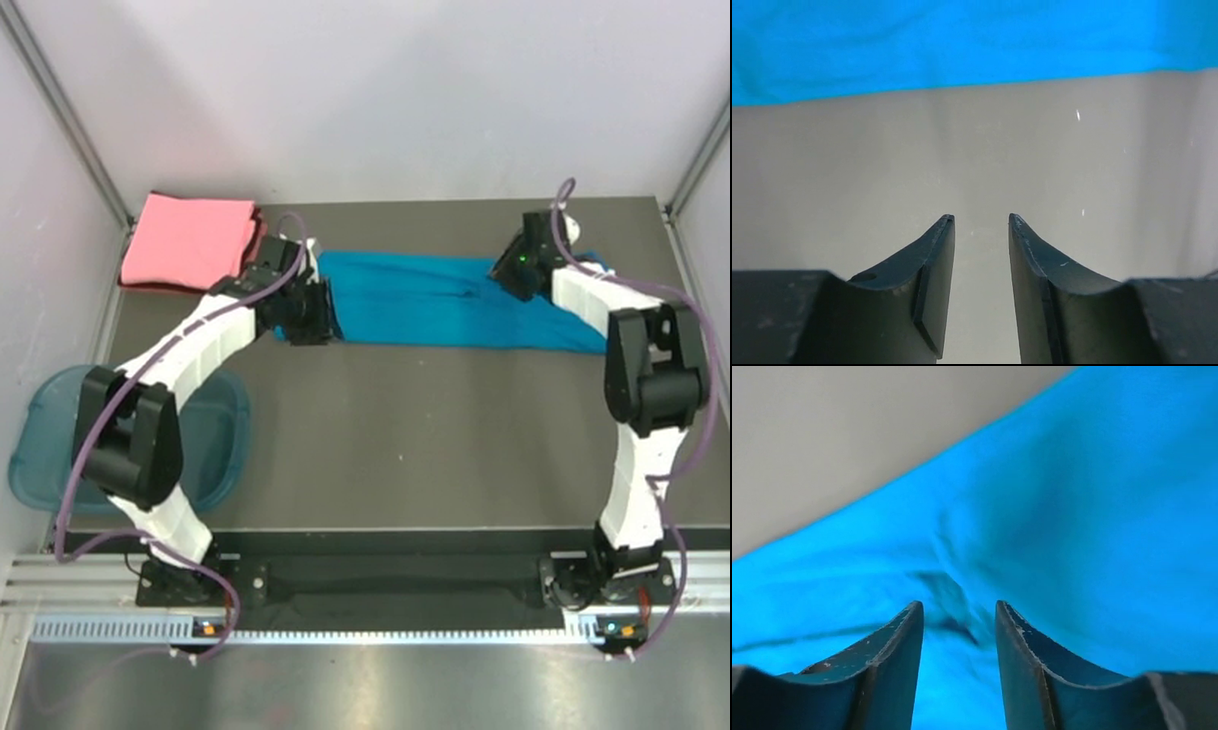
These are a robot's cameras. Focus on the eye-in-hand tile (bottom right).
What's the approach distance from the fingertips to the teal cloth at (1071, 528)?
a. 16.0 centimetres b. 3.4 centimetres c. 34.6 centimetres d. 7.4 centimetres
b
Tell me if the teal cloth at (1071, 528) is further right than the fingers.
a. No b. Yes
b
